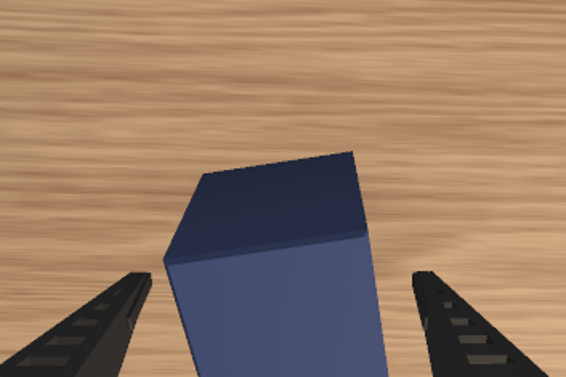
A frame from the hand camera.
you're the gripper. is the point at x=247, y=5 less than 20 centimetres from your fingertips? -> Yes
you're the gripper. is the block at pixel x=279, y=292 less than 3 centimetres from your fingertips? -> Yes
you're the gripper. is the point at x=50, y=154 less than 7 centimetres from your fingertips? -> No
